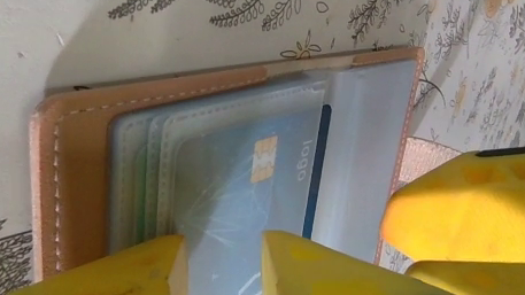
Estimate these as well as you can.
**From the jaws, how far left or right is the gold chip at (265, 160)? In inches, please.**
0.4 inches right

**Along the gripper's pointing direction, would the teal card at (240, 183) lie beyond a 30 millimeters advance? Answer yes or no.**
No

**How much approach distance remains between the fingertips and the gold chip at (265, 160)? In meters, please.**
About 0.022 meters

